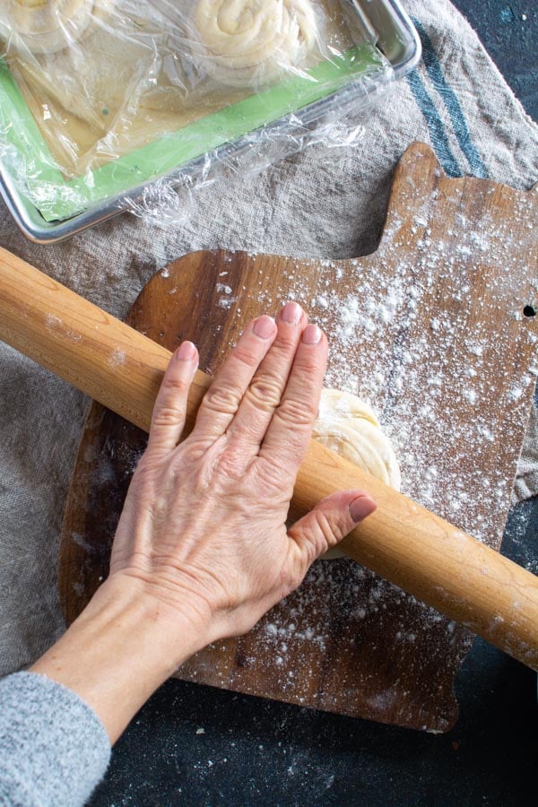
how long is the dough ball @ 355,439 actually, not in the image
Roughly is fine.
9 cm

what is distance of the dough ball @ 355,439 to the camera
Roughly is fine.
52 cm

